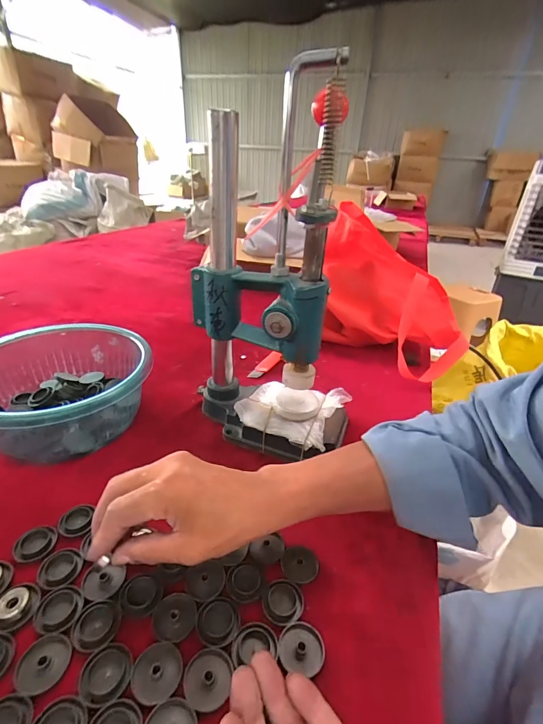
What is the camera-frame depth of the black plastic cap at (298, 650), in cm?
25.8
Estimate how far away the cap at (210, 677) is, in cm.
23.8
